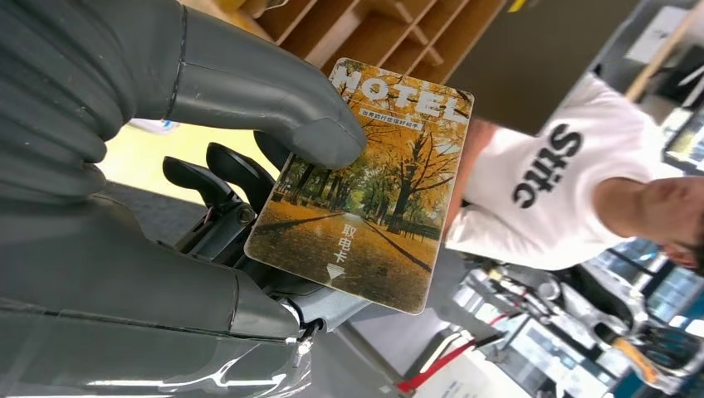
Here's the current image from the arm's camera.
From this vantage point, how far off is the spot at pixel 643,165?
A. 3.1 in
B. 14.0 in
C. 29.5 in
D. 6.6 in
C
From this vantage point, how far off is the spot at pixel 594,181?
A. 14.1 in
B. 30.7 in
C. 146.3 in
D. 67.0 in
B
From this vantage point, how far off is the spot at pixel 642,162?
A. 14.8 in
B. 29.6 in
B
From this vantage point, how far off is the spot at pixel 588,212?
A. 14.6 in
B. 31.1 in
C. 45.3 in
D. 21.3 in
B
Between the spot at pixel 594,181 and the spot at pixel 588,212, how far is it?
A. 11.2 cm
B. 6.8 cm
B
